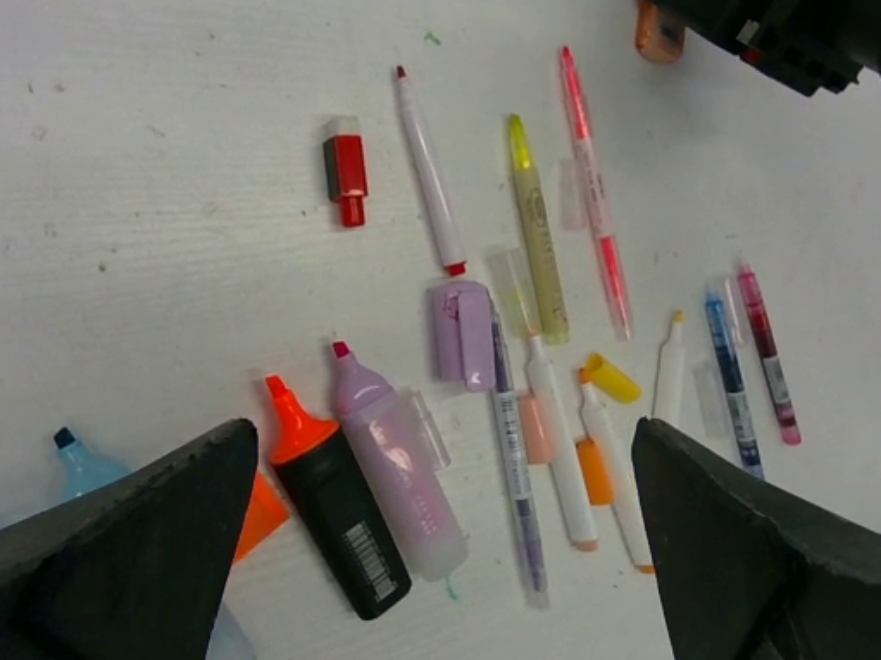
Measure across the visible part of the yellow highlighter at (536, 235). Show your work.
Physical size: about 10.5 cm
Edge pixels: (513, 115), (558, 344)
Size in the image = sqrt((558 - 513)^2 + (344 - 115)^2) = 233 px
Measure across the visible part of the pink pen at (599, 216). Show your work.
Physical size: about 14.4 cm
Edge pixels: (562, 49), (627, 338)
Size in the image = sqrt((627 - 562)^2 + (338 - 49)^2) = 296 px
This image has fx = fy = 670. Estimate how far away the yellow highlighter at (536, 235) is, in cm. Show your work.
Depth = focal length * physical size / size in the image = 670 * 10.5 / 233 = 30.2 cm
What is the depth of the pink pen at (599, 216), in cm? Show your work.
Depth = focal length * physical size / size in the image = 670 * 14.4 / 296 = 32.6 cm
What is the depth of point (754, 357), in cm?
39.6
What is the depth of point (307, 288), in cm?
25.3
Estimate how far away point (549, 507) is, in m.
0.31
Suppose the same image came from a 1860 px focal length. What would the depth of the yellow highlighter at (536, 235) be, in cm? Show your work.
Depth = focal length * physical size / size in the image = 1860 * 10.5 / 233 = 83.8 cm
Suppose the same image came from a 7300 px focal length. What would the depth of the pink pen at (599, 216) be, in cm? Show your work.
Depth = focal length * physical size / size in the image = 7300 * 14.4 / 296 = 355.1 cm
